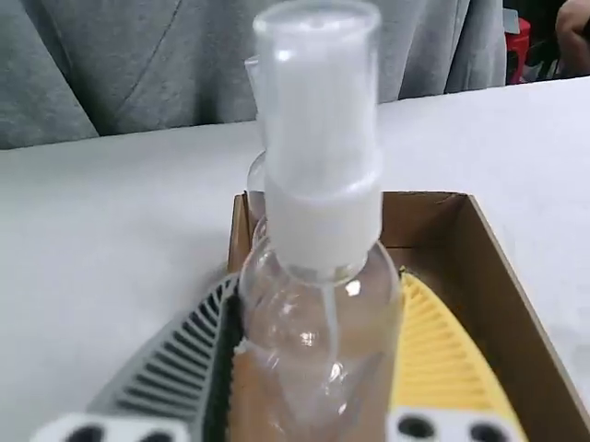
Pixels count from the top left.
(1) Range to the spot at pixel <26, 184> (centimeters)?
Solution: around 41.1 cm
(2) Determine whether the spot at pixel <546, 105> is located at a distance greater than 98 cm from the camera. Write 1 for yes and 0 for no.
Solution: 0
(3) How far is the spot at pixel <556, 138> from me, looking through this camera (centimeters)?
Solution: around 41.5 cm
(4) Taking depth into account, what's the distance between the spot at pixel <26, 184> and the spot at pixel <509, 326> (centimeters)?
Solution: around 43.4 cm
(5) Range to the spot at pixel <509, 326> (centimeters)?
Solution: around 22.9 cm
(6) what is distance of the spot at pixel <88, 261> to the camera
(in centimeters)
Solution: around 34.0 cm
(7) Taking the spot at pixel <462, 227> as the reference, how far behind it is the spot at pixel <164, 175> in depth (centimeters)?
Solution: around 14.1 cm
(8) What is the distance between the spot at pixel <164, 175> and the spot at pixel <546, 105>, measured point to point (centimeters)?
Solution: around 42.1 cm
